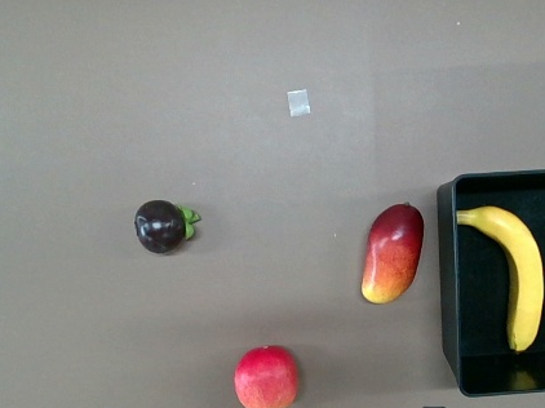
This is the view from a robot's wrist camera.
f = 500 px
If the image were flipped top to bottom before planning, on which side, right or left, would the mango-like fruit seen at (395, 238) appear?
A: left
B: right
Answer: B
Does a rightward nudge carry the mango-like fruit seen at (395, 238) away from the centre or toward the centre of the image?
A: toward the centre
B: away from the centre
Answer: B
